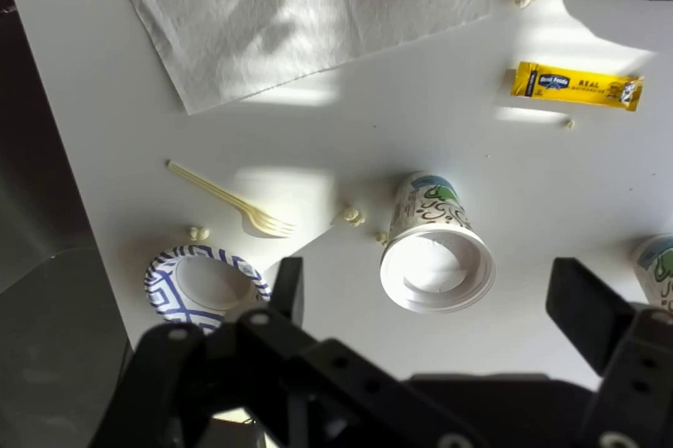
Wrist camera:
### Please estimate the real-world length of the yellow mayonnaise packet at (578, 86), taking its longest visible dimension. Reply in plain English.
close to 4.2 in

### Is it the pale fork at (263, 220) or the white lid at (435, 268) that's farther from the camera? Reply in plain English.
My answer is the pale fork.

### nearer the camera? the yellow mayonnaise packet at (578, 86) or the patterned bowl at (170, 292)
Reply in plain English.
The yellow mayonnaise packet is nearer the lens.

